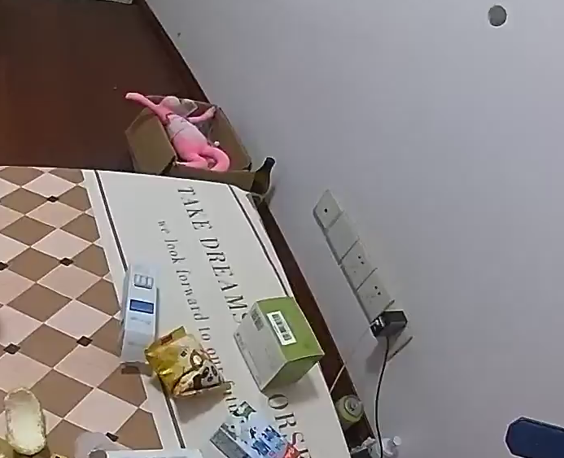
### Looking at this photo, what's the depth of the point at (150,305)? A rough figure will do.
approximately 552 millimetres

### Looking at this photo, what's the depth of the point at (100,224)? A rough figure will do.
approximately 657 millimetres

### Looking at this photo, what's the depth of the point at (189,389)? A rough figure will do.
approximately 494 millimetres

### Looking at this photo, what's the depth of the point at (480,397)? A rough figure will do.
approximately 864 millimetres

### Looking at this photo, what's the depth of the point at (54,457)? A rough figure will do.
approximately 402 millimetres

### Looking at this photo, what's the depth of the point at (124,27)? A rough figure will do.
approximately 2315 millimetres

